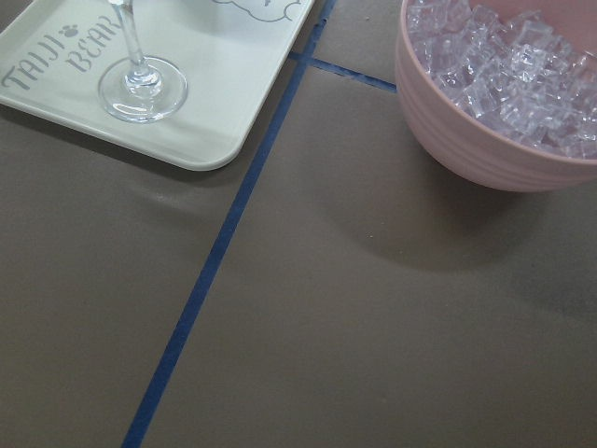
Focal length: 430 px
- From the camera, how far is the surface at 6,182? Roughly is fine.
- About 31 cm
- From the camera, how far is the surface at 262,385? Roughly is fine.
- About 27 cm
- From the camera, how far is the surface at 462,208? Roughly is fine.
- About 34 cm
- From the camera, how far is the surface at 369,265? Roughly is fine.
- About 31 cm
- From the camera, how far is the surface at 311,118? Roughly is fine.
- About 37 cm
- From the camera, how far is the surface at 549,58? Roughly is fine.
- About 34 cm
